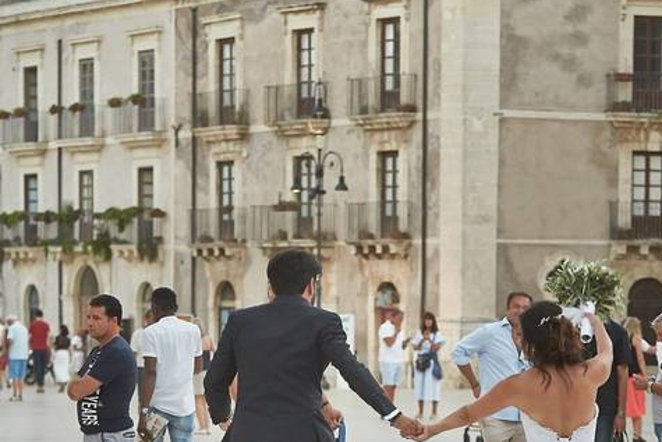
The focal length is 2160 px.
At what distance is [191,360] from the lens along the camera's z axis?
14.2m

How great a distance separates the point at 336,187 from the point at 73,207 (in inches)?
595

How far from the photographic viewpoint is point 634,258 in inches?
1730

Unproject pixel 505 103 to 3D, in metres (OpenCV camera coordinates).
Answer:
(3.54, -2.38, 43.80)

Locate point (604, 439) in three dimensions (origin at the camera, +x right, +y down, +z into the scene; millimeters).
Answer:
(1887, 1511, 14799)

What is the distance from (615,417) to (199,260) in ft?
118

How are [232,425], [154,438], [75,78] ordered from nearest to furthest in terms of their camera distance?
[232,425] < [154,438] < [75,78]

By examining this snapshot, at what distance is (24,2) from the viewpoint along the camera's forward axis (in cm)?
5735

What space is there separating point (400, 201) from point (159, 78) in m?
9.58

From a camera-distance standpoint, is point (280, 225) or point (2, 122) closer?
point (280, 225)

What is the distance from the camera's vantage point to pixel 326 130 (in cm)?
4678

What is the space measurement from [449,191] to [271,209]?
5729mm

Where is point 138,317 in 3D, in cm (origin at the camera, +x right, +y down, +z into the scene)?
(-460, 231, 5182)

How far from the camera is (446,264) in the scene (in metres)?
43.5

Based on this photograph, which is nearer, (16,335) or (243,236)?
(16,335)

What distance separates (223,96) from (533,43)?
29.9ft

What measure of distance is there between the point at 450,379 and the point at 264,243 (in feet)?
22.2

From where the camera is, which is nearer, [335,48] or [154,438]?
[154,438]

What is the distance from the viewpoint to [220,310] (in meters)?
49.6

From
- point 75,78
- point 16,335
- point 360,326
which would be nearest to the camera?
point 16,335

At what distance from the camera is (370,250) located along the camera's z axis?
4517 cm

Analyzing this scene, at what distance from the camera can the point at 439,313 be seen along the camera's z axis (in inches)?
1719

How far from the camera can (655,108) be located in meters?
44.2
